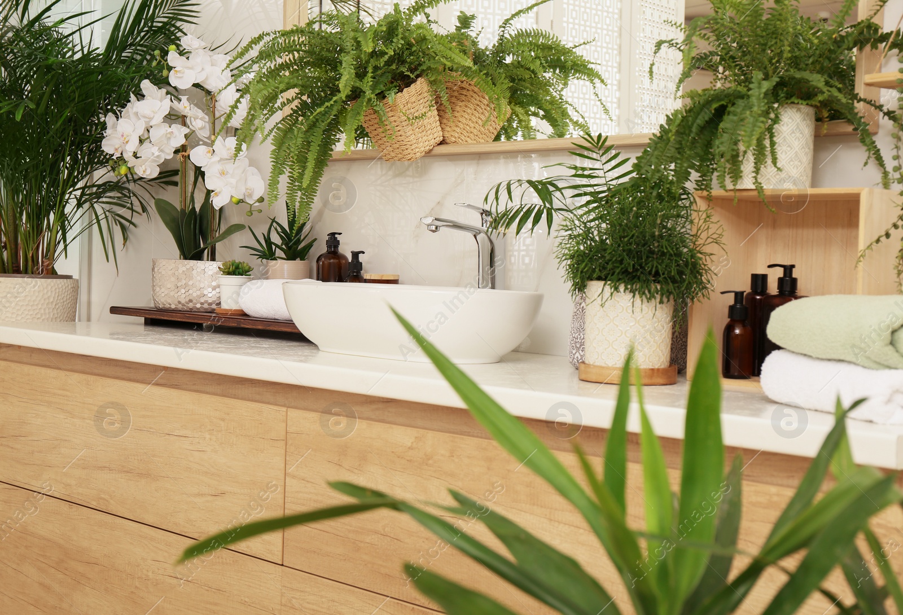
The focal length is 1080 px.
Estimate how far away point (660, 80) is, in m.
1.965
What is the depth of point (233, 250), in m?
2.562
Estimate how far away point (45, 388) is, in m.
2.054
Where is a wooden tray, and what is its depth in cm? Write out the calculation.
Pixel: (204, 320)
Edges: (110, 311), (296, 327)
Apparent size = sqrt((296 - 110)^2 + (327 - 311)^2) = 187 px
True size: about 38.2 cm
Distance from the camera = focal length * true size / apparent size = 1080 * 38.2 / 187 = 220.6 cm
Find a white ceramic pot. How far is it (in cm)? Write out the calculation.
Pixel: (626, 330)
Edges: (586, 314), (670, 346)
Apparent size = sqrt((670 - 586)^2 + (346 - 314)^2) = 90 px
True size: about 13.9 cm
Distance from the camera = focal length * true size / apparent size = 1080 * 13.9 / 90 = 166.8 cm
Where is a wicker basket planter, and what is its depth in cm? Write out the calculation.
Pixel: (406, 124)
Edges: (382, 156), (432, 88)
Apparent size = sqrt((432 - 382)^2 + (156 - 88)^2) = 84 px
True size: about 16.7 cm
Distance from the camera = focal length * true size / apparent size = 1080 * 16.7 / 84 = 214.7 cm
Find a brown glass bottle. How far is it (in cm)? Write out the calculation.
Pixel: (757, 316)
Edges: (757, 273), (758, 375)
Apparent size = sqrt((758 - 757)^2 + (375 - 273)^2) = 102 px
True size: about 16.1 cm
Distance from the camera = focal length * true size / apparent size = 1080 * 16.1 / 102 = 170.5 cm
